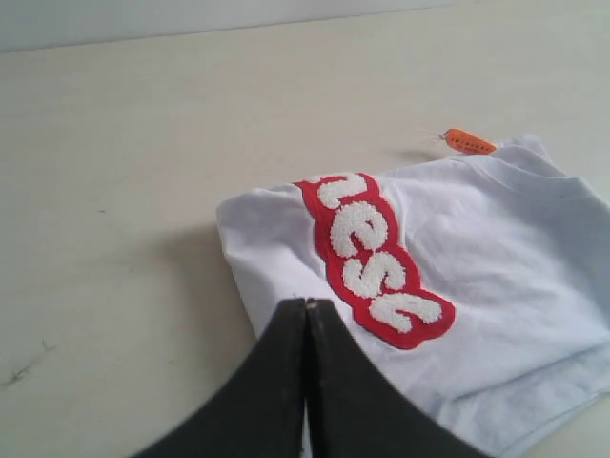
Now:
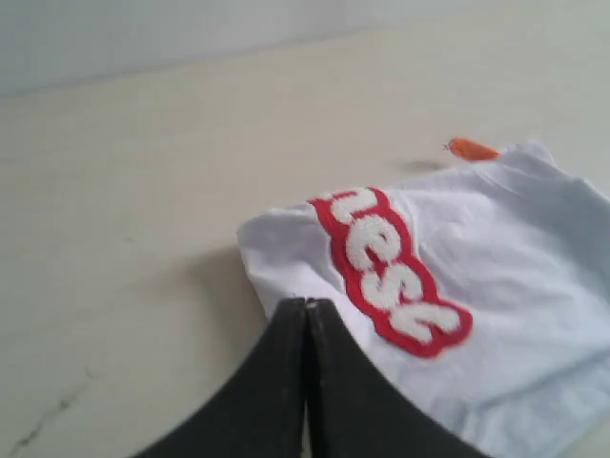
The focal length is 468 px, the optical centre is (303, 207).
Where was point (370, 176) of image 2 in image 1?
[361, 162]
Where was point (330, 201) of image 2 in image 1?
[317, 185]
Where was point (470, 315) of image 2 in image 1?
[453, 308]
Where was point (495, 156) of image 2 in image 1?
[491, 149]
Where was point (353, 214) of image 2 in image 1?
[340, 199]
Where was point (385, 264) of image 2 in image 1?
[370, 253]
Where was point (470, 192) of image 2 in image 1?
[462, 184]
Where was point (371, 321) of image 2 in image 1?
[350, 308]
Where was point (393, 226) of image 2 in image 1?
[381, 214]
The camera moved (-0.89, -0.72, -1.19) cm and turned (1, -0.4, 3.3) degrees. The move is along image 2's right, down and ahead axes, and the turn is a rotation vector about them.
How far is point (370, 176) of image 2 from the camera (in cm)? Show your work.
Same point in image 1: (361, 162)
Lens distortion: small
Corrected for the turn = (361, 162) rotated by (-1, 0.4, -3.3) degrees = (362, 167)
Shift in y = 167 - 176 = -9 px, too small to triangulate
Estimated depth ~ 45.6 cm
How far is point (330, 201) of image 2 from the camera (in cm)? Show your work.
Same point in image 1: (317, 185)
Lens distortion: small
Corrected for the turn = (317, 185) rotated by (-1, 0.4, -3.3) degrees = (319, 192)
Shift in x = 319 - 330 = -11 px
Pixels from centre = 319 - 303 = 16 px
Depth = (focal length * move right - pixels from centre * move ahead) / shift = (468 * (-0.89) - 16 * (-1.19)) / (-11) = (-416.52 - (-19.04)) / (-11) = -397.48 / (-11) = 36.1 cm
